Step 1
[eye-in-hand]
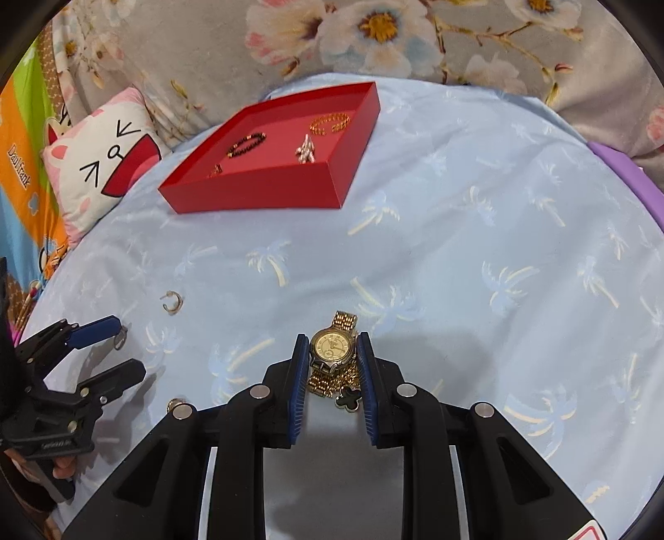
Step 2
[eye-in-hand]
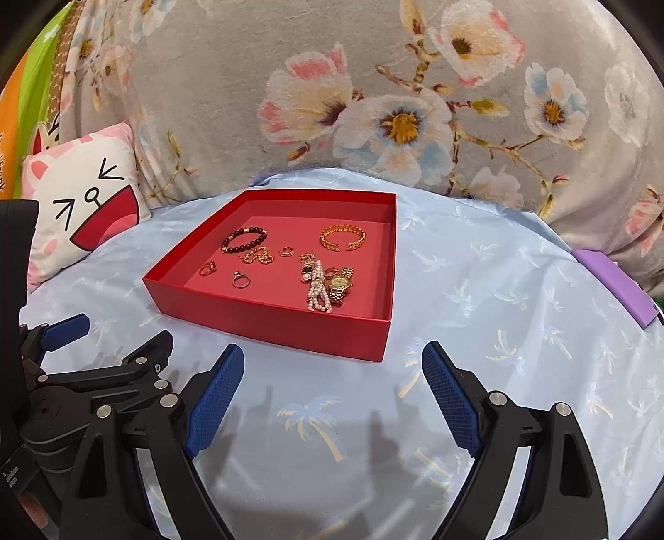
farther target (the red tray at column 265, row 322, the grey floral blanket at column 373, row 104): The grey floral blanket
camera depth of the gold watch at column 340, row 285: 24.8 centimetres
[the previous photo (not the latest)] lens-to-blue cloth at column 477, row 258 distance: 15.6 centimetres
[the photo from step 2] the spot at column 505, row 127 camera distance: 32.0 centimetres
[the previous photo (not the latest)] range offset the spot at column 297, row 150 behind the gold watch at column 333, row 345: 16.6 centimetres
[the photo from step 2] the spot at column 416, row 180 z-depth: 44.5 centimetres
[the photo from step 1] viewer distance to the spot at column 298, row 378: 9.0 centimetres
